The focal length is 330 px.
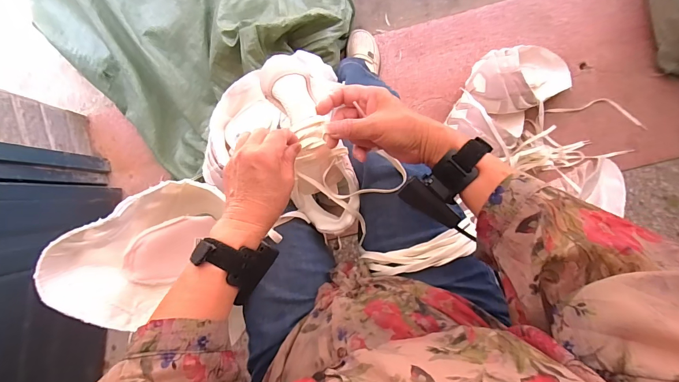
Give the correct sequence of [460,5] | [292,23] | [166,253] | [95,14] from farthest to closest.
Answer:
[460,5] > [95,14] > [292,23] > [166,253]

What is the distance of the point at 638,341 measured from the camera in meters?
0.206

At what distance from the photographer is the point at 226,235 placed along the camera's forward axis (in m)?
0.308

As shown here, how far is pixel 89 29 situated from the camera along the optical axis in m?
0.805

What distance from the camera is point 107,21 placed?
0.789 metres

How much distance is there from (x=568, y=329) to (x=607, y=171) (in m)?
0.812

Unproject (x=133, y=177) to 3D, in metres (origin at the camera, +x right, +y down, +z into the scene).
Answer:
(-0.585, -0.039, 0.945)

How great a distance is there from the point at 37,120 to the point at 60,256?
705 mm

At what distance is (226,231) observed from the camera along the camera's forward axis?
31.1 cm

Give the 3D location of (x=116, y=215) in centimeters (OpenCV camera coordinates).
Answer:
(-22.1, 2.4, 33.0)

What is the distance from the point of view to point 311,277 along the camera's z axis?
455 mm

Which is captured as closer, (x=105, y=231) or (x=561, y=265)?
(x=561, y=265)

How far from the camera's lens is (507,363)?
23.0 centimetres

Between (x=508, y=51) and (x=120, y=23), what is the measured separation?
918 mm

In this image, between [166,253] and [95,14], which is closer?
[166,253]

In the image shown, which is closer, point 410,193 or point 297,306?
point 410,193

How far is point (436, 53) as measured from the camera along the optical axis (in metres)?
0.877

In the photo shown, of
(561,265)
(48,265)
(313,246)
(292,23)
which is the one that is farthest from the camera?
(292,23)

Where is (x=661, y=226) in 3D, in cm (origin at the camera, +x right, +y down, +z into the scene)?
(82.1, 9.1, 84.9)

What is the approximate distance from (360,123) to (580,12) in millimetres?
911

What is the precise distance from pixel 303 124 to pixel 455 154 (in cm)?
18.6

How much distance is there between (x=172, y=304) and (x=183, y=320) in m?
0.020

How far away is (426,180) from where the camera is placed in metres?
0.353
